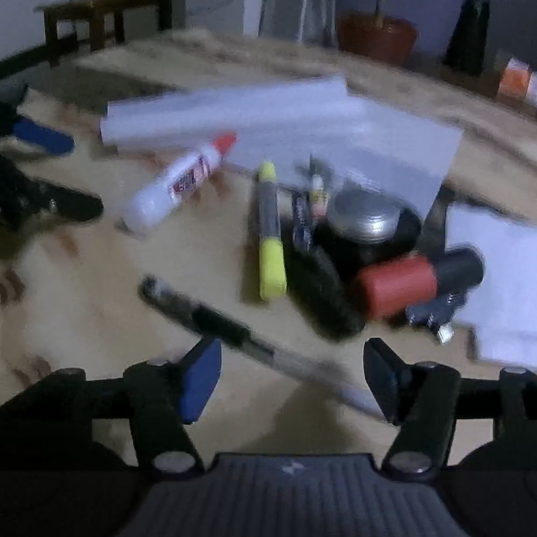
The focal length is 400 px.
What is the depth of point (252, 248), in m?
0.24
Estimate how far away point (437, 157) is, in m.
0.35
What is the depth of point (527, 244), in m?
0.25
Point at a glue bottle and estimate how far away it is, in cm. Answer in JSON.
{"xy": [162, 195], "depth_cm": 23.7}
